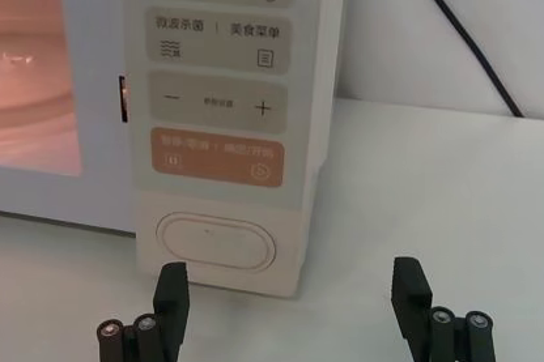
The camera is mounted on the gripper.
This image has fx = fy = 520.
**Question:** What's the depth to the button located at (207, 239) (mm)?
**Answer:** 240 millimetres.

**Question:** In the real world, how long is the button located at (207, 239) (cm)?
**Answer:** 5.6 centimetres.

